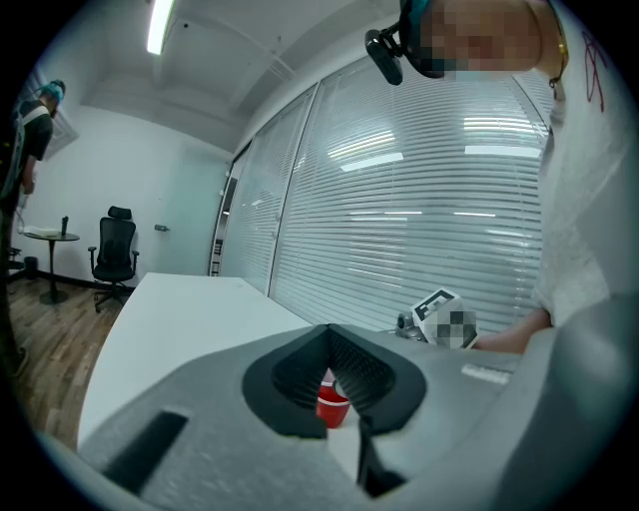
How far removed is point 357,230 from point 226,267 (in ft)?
4.510

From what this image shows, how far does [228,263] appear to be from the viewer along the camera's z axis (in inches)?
50.82

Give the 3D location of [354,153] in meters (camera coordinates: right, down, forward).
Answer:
(0.128, -0.417, 0.566)

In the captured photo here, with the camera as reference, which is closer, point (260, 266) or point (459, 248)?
point (459, 248)

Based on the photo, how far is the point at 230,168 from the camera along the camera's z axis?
2248 millimetres

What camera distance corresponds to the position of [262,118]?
63.60 inches

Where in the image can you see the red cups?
(332, 403)

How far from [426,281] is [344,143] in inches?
26.06

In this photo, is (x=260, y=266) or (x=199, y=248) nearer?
(x=260, y=266)

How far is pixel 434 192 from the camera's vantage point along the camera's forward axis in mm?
371

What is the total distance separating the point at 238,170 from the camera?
2336mm

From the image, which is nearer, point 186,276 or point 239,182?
point 186,276

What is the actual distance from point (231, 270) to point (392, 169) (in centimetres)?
139.4

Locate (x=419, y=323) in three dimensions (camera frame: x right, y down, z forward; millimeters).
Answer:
(121, 92, 162)

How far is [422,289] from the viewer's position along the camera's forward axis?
366 millimetres

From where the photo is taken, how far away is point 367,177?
0.517 m

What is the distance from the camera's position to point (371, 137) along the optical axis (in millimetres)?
521

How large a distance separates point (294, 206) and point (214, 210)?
2.262m
